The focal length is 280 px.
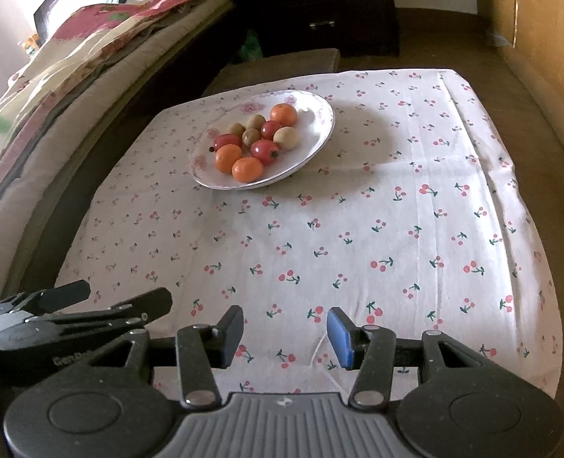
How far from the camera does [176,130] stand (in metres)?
0.466

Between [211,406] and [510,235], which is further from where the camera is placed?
[510,235]

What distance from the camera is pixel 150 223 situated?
34.3 centimetres

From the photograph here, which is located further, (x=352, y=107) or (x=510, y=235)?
(x=352, y=107)

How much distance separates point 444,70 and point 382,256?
1.122ft

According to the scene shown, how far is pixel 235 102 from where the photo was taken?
456 mm

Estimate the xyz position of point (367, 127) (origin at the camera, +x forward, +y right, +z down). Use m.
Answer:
(0.325, 0.104, -0.125)

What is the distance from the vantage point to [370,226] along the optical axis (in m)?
0.252

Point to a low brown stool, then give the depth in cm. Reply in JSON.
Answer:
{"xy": [282, 64], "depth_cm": 52.1}

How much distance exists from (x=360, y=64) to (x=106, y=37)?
2.812 ft

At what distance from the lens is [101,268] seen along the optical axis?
12.89 inches

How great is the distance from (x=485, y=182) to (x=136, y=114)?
611mm

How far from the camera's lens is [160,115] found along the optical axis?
21.05 inches

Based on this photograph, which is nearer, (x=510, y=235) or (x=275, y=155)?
(x=510, y=235)

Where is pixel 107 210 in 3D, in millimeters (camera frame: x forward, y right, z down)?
(390, -273, -32)

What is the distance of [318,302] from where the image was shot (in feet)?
0.748

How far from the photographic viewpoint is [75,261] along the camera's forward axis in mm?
351

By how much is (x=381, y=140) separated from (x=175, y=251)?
0.268 m
